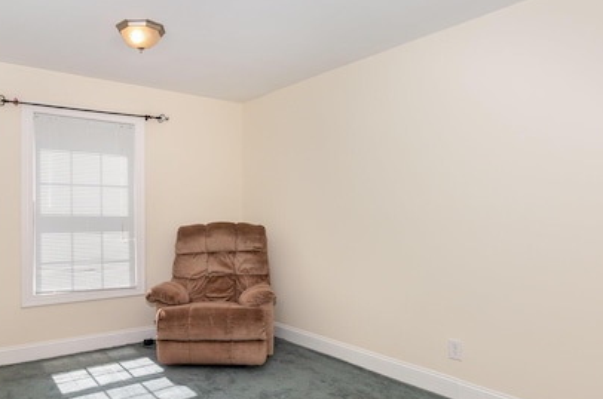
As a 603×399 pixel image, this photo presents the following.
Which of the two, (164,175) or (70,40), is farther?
(164,175)

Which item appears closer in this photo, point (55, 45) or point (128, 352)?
point (55, 45)

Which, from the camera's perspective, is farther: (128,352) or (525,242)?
(128,352)

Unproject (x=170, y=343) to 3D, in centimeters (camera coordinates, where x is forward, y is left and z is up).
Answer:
(325, 102, -112)

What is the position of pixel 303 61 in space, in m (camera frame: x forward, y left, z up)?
(3.62, 0.01, 1.09)

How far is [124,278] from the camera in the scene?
154 inches

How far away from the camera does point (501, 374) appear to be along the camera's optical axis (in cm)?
280

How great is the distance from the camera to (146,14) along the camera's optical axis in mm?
2623

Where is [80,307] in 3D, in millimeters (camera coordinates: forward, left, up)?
(3601, 1939, -952)

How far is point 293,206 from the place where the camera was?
13.8ft

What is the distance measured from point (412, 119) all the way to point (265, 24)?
1.22m

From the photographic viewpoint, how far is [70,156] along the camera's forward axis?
3.61m

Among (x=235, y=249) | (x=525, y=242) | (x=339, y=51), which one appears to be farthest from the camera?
(x=235, y=249)

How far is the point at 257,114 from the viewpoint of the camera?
4.65 m

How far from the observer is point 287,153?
430 centimetres

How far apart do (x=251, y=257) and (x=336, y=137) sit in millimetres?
1303

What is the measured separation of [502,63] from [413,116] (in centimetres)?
63

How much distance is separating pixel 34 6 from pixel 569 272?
3347mm

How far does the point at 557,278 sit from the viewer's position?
2632 mm

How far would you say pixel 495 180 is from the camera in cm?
288

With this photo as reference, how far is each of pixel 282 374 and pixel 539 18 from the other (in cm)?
278

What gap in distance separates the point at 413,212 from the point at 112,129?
2.68m

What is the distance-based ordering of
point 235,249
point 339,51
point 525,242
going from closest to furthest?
point 525,242
point 339,51
point 235,249
